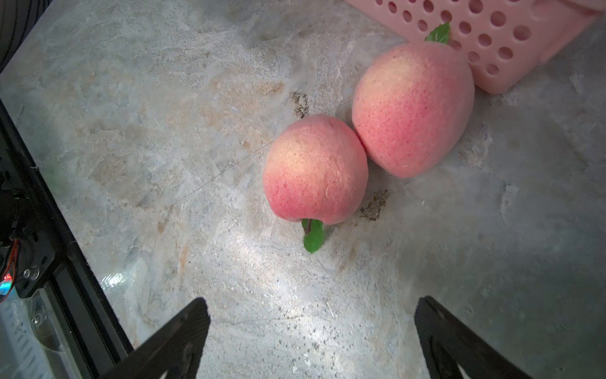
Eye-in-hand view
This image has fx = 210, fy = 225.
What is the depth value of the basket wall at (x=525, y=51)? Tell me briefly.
About 123mm.

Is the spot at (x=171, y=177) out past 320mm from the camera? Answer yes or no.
No.

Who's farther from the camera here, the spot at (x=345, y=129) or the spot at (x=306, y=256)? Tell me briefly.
The spot at (x=306, y=256) is farther.

